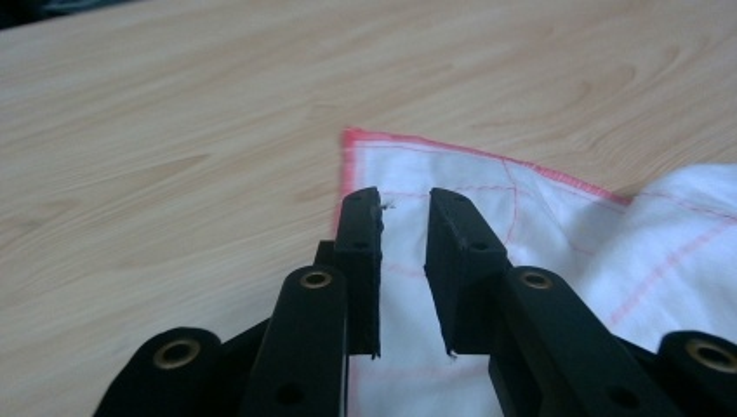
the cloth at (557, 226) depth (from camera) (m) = 0.20
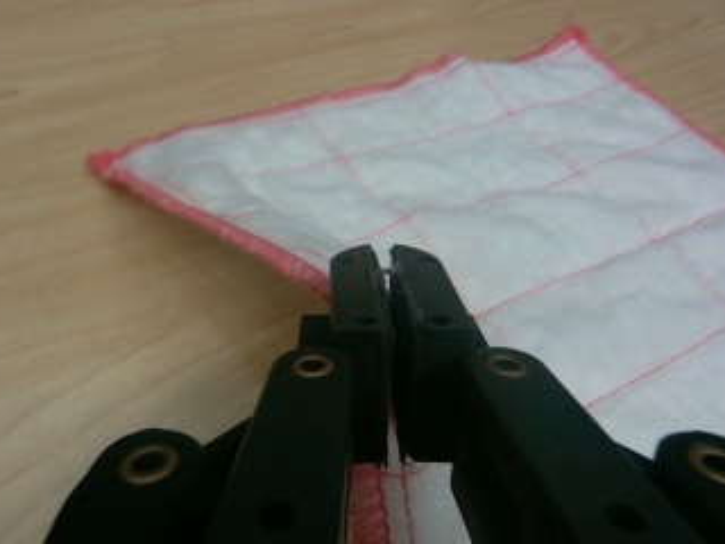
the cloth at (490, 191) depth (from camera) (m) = 0.22
